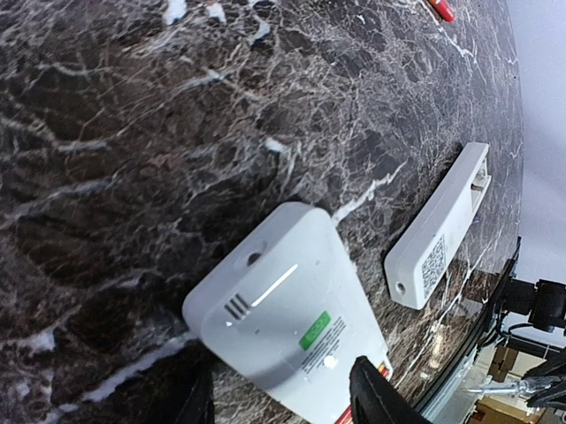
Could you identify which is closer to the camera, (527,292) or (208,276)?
(208,276)

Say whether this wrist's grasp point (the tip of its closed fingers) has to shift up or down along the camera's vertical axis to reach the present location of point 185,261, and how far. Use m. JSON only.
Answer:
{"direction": "up", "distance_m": 0.040}

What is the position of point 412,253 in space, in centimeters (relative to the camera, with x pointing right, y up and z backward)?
(6.8, -2.0, -13.9)

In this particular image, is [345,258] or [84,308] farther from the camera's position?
[345,258]

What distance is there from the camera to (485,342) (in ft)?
1.424

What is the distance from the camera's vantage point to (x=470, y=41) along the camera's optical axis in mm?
219

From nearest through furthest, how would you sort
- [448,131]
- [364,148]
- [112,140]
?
[112,140]
[364,148]
[448,131]

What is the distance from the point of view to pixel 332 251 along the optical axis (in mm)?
97

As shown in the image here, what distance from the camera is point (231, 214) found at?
0.093 metres

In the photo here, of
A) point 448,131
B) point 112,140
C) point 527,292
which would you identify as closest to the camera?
point 112,140

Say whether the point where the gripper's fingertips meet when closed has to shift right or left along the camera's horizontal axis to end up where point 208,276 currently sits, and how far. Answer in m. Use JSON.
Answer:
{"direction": "left", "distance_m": 0.022}

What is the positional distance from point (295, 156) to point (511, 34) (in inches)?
24.74

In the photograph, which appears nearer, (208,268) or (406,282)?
(208,268)

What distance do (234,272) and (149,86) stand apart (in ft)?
0.184

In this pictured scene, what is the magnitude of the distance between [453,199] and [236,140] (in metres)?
0.138

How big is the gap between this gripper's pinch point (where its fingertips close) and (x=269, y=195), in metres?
0.061

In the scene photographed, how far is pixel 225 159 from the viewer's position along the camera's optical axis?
89 millimetres

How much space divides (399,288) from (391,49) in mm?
126

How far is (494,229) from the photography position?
32.7 cm

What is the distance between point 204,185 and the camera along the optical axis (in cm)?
8.6

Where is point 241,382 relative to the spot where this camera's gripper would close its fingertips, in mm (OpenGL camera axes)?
(-15, -12, -13)

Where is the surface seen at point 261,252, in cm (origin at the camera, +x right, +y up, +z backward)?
(-0.4, -1.1, -8.4)

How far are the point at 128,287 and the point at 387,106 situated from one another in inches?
5.32

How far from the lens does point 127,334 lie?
0.077 metres

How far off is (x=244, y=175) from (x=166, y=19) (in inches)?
2.10

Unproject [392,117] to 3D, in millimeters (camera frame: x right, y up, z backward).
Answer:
(59, 48, -140)

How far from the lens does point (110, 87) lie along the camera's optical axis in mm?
65
